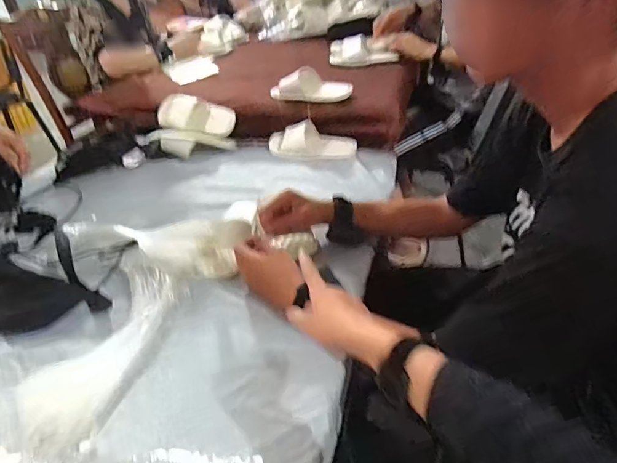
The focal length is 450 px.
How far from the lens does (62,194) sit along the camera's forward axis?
1041mm

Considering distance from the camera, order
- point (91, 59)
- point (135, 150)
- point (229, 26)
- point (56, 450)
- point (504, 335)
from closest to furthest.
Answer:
point (56, 450)
point (504, 335)
point (135, 150)
point (91, 59)
point (229, 26)

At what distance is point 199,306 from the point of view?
0.742 metres

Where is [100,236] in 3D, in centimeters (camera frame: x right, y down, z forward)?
(-40.4, 0.9, 87.1)

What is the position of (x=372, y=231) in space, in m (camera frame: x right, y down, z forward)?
(0.121, 0.001, 0.846)

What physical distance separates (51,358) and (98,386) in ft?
0.346

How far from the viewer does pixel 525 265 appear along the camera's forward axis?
625 mm

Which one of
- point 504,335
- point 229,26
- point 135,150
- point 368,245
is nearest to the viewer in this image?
point 504,335

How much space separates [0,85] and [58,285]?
210.8 centimetres

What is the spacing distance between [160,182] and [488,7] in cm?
84.0

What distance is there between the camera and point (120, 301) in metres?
0.760

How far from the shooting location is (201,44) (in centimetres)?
154.4

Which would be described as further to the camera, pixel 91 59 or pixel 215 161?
pixel 91 59

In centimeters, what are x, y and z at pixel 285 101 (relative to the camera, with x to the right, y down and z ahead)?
(-5.9, -33.8, 116.2)

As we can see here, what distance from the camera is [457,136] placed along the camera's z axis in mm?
1374

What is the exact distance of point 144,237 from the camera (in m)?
0.831

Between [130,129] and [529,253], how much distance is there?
3.540 ft

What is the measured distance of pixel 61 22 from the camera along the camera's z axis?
5.707 ft

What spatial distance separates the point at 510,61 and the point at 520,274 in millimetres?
297

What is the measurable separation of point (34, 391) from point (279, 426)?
0.361m

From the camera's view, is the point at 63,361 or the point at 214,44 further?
the point at 214,44

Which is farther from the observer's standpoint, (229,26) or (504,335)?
(229,26)

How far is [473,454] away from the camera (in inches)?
13.62
